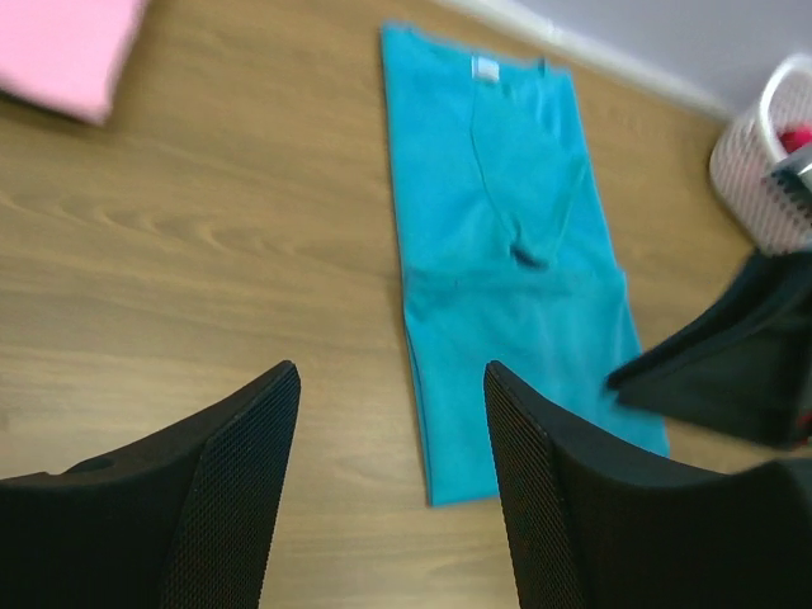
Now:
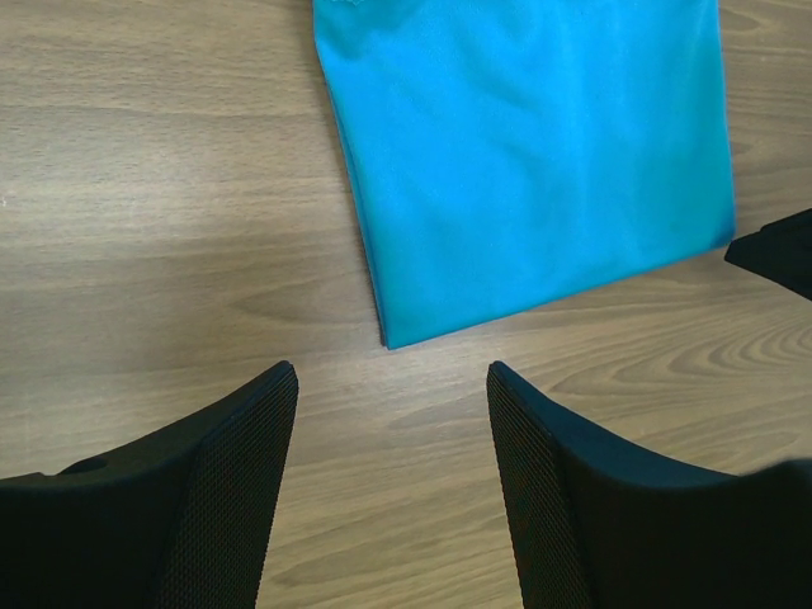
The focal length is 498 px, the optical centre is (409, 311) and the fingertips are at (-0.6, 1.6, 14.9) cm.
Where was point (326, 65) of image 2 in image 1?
[408, 324]
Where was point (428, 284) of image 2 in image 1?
[460, 460]
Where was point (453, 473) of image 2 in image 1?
out of view
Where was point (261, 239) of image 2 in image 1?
[358, 420]
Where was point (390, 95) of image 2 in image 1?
[442, 343]
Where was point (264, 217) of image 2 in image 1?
[361, 406]
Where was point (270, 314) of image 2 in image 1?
[355, 470]
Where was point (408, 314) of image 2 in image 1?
[446, 478]
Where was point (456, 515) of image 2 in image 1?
out of view
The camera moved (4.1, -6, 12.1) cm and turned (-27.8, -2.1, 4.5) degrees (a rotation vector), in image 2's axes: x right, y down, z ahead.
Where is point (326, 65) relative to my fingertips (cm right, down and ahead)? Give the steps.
Match in image 1: (408, 324)
Lens distortion: small
Corrected for the turn = (408, 324) rotated by (27.8, 2.1, -4.5) degrees = (418, 64)
Parallax in x = 418 - 326 = 92 px
Pixels from centre = 418 - 409 = 9 px
Depth = (focal length * move right - pixels from centre * move ahead) / parallax = (498 * 4.1 - 9 * 12.1) / 92 = (2041.8 - 108.9) / 92 = 1932.9 / 92 = 21.0 cm
Right of the camera = (x - centre x) * depth / focal length = (326 - 409) * 21.0 / 498 = -3.5 cm
Down from the camera = (y - centre y) * depth / focal length = (65 - 311) * 21.0 / 498 = -10.4 cm
From the fingertips = (right, down, depth) - fingertips = (-3.5, -10.4, 21.0) - (-0.6, 1.6, 14.9) = (-2.9, -12.0, 6.1) cm
Between the fingers? no
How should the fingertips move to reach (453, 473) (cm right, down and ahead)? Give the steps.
Match in image 1: out of view, so can't triangulate
Depth by eye ≈ 27.1 cm
Right of the camera = (x - centre x) * depth / focal length = (453 - 409) * 27.1 / 498 = 2.4 cm
Down from the camera = (y - centre y) * depth / focal length = (473 - 311) * 27.1 / 498 = 8.8 cm
From the fingertips = (right, down, depth) - fingertips = (2.4, 8.8, 27.1) - (-0.6, 1.6, 14.9) = (3.0, 7.2, 12.2) cm
Between the fingers? no
